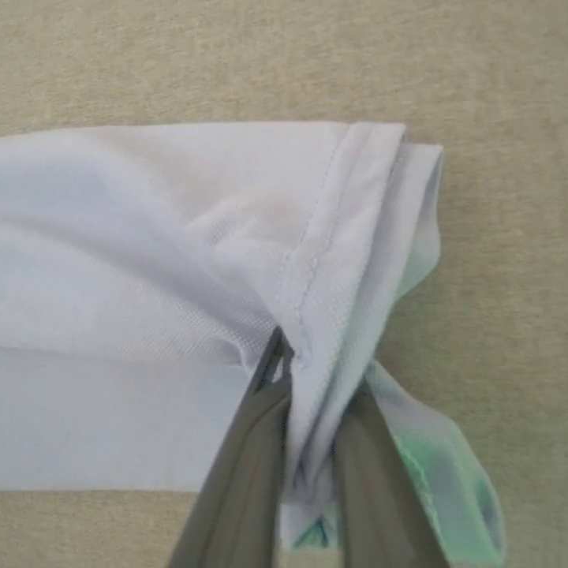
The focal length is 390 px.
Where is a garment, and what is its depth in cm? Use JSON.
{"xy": [61, 273], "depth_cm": 15.1}
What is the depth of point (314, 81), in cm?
15.4
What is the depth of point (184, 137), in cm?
15.2
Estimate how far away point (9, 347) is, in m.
0.17
